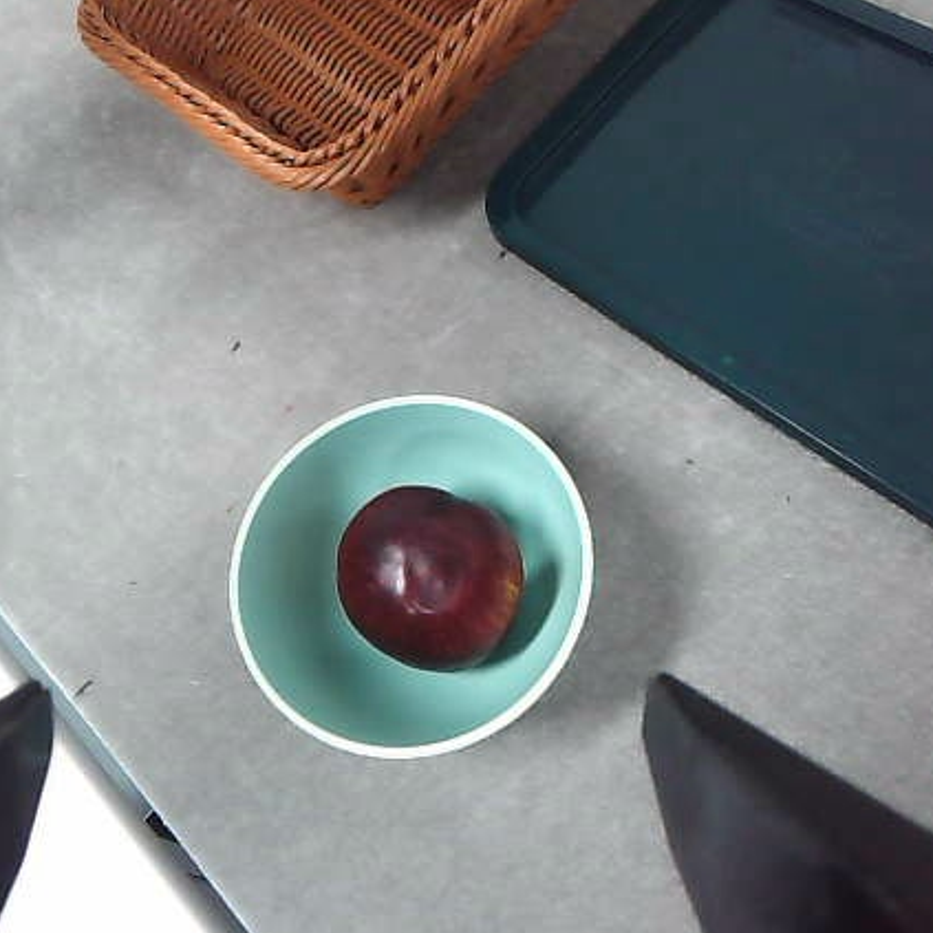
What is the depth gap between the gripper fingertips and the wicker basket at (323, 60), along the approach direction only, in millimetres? 409 millimetres
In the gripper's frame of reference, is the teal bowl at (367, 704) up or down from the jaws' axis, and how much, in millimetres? 123 millimetres down
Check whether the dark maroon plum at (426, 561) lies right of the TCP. yes
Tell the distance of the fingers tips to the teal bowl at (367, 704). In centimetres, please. 21.9 centimetres
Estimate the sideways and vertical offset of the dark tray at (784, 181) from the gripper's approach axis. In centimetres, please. 16.6 centimetres to the right / 3.7 centimetres up
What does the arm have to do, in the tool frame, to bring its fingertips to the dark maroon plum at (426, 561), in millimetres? 24 millimetres to the right / 68 millimetres down / 177 millimetres forward
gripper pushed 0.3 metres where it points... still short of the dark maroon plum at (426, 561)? no
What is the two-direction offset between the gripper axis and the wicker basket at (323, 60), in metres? 0.012 metres to the left / 0.083 metres up
